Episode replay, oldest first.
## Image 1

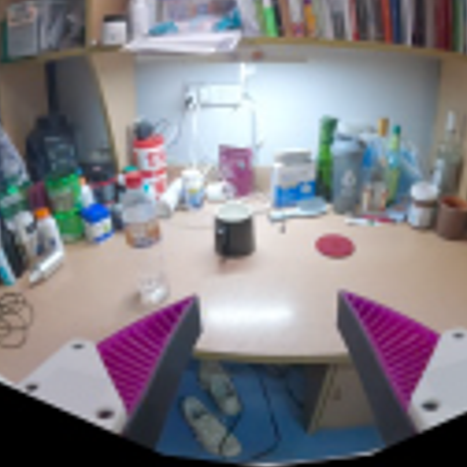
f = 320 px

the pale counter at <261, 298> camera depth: 62.0 cm
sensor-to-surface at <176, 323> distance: 12.9 cm
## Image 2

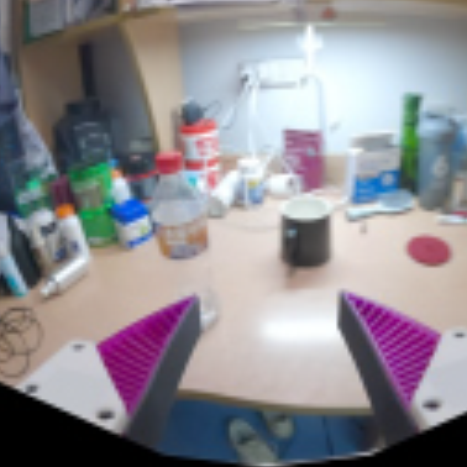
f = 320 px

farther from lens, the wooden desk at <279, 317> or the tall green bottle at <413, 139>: The tall green bottle
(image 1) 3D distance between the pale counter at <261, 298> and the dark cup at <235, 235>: 16.4 cm
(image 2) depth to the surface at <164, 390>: 10.3 cm
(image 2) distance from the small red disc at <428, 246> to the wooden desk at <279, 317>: 33.0 cm
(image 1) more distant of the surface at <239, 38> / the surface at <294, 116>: The surface at <294, 116>
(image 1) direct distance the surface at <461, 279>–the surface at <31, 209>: 110.0 cm
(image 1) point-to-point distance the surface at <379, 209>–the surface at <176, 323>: 85.2 cm
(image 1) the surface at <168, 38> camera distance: 59.8 cm
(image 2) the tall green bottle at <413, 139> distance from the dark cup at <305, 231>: 39.6 cm
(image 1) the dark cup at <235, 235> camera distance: 71.9 cm
